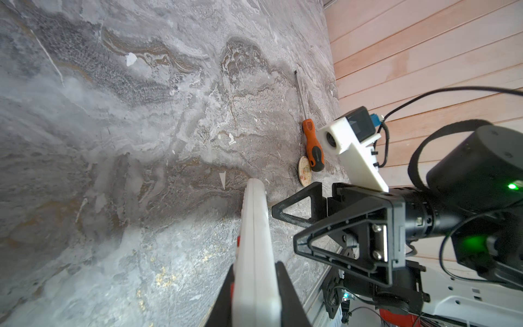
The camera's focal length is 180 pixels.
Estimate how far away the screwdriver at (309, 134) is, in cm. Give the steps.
True size ≈ 20.3 cm
Endpoints: (294, 71), (319, 171)
Size in pixels = √((319 − 294)² + (171 − 71)²) = 103 px
Distance from the camera = focal length × true size ÷ size in pixels = 180 × 20.3 ÷ 103 = 35.5 cm
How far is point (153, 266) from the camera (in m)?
0.149
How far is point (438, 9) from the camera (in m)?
0.502
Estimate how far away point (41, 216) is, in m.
0.109
